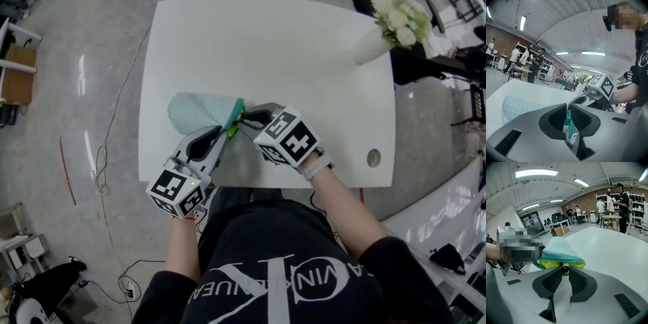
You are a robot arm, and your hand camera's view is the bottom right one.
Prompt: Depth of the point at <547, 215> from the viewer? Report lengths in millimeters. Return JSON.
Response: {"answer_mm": 4786}

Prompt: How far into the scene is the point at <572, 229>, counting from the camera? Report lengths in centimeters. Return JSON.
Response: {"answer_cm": 339.1}

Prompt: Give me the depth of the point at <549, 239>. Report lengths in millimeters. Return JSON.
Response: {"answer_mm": 2828}

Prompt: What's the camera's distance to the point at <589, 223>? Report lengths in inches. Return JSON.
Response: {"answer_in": 141.9}

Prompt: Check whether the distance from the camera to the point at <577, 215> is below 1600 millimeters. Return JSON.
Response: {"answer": false}

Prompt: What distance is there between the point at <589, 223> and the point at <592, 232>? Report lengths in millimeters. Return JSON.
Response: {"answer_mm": 3954}

